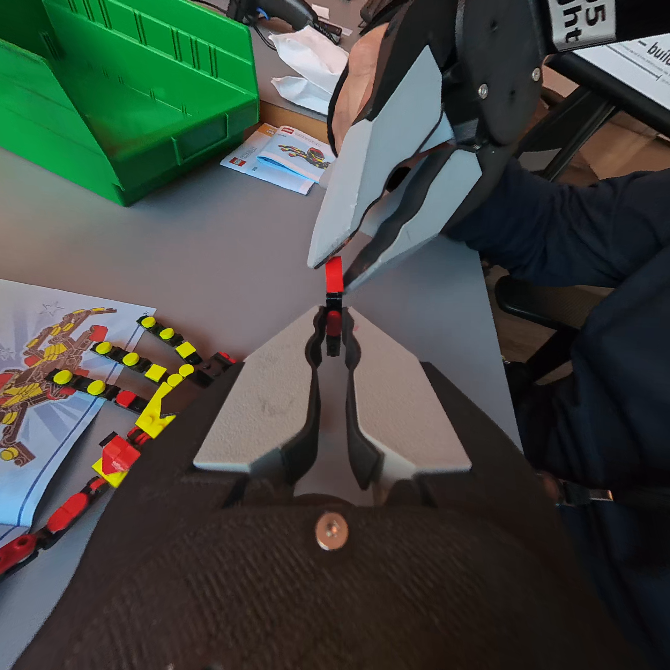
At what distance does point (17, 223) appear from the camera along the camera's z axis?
217mm

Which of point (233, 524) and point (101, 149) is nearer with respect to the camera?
point (233, 524)

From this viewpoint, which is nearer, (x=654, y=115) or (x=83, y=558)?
(x=83, y=558)

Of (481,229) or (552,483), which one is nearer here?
(552,483)

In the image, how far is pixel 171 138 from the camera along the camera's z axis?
0.789ft

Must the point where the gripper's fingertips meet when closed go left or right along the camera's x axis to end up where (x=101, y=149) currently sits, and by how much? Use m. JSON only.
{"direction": "left", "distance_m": 0.164}

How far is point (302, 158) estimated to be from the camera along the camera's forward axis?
356 mm

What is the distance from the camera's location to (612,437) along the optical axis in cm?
24.0

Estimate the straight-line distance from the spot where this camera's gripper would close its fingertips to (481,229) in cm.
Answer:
24.5

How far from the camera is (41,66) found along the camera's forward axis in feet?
0.54

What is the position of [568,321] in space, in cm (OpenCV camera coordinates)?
(32.2, -1.8, 38.7)

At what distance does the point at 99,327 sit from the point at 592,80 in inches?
28.80

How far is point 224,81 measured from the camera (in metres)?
0.32

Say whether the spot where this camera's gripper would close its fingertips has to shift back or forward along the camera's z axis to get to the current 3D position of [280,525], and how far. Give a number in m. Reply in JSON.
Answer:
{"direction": "back", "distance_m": 0.102}

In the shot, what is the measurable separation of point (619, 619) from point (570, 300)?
1.169 ft

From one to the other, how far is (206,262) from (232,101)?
0.19 metres

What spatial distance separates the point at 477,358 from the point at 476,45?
0.21 m

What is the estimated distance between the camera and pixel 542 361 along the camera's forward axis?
478 millimetres

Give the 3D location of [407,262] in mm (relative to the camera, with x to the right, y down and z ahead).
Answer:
(78, -77, 301)

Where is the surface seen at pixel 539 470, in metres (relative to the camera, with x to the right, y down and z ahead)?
(0.188, 0.124, 0.258)

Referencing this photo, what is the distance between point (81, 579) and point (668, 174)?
1.465 ft

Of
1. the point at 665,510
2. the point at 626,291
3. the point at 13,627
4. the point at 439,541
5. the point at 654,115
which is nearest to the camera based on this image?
the point at 439,541

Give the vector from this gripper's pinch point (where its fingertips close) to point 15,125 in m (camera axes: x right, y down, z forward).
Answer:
(-0.250, -0.149, 0.068)

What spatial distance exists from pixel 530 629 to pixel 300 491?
0.14 meters

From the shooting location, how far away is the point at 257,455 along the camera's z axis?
6.6cm

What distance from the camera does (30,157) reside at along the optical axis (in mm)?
247

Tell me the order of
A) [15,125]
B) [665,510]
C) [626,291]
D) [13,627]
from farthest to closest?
[626,291], [15,125], [665,510], [13,627]
